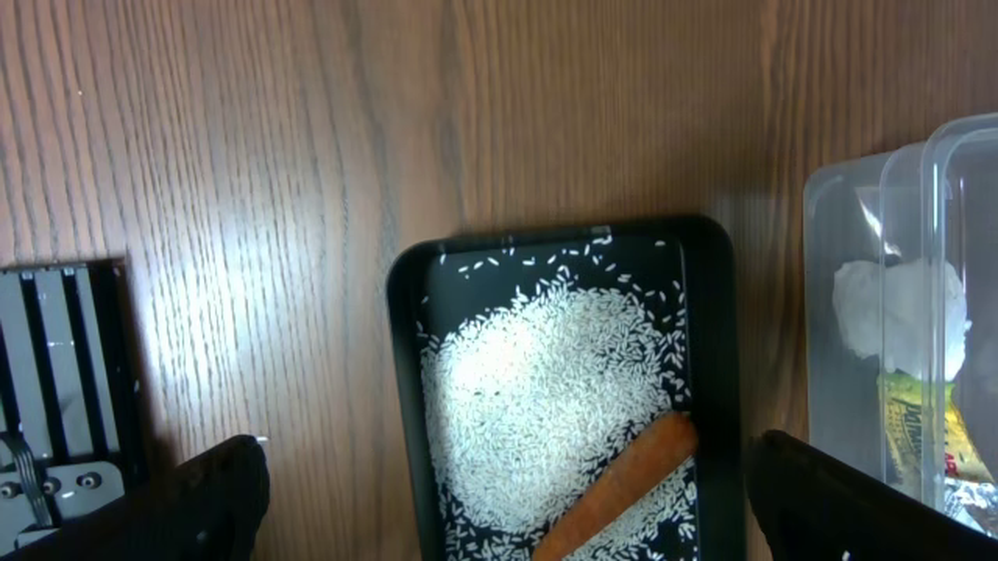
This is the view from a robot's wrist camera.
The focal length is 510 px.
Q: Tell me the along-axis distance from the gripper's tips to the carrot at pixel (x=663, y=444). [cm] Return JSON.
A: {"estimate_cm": 15.7}
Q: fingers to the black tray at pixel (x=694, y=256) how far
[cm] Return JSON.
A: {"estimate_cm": 24.4}
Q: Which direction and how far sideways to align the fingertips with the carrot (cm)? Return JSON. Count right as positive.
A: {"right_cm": 9.6}
